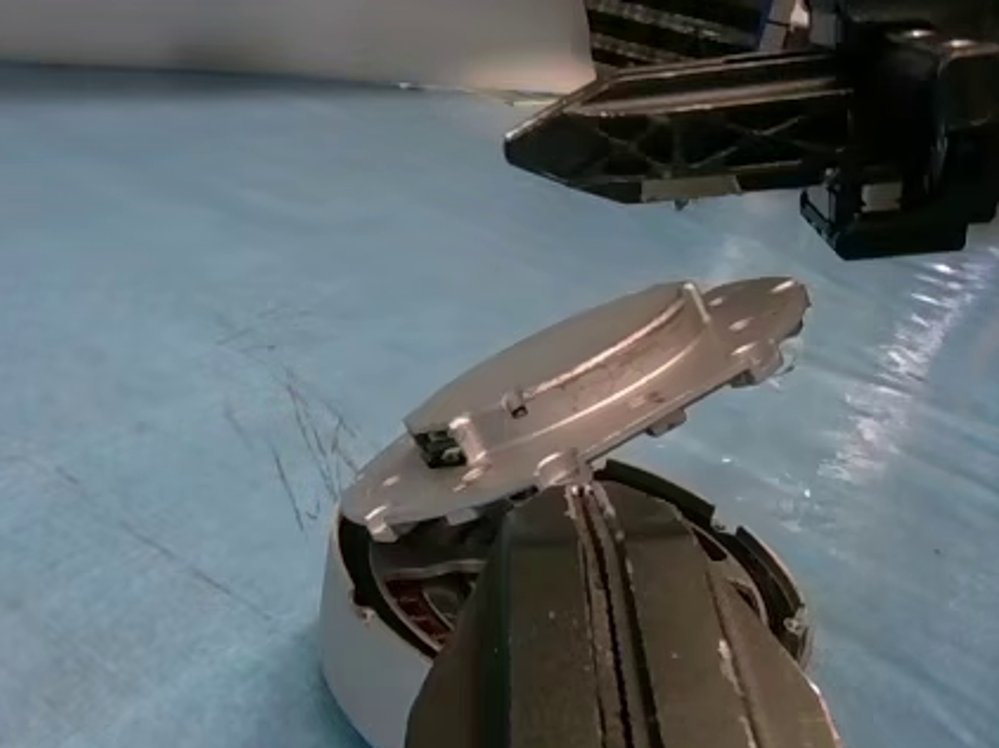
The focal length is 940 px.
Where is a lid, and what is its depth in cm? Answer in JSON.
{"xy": [619, 370], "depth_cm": 13.9}
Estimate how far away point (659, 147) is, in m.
0.18
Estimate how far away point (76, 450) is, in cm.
23.8
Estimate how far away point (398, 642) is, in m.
0.14
